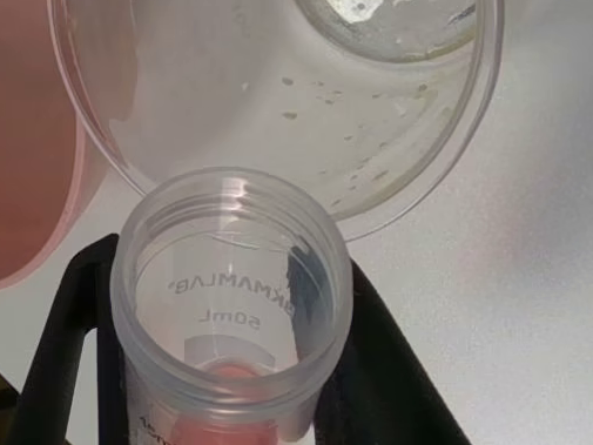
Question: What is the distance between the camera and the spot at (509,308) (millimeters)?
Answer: It's roughly 258 mm from the lens.

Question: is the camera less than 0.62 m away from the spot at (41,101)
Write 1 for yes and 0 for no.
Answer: 1

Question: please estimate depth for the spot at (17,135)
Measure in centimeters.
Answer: Somewhere near 27.6 cm.

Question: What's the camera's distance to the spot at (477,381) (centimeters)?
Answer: Its depth is about 27.3 cm.

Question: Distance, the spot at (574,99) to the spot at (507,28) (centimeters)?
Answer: 2.6 cm

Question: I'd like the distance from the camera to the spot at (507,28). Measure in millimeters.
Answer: Roughly 223 mm.

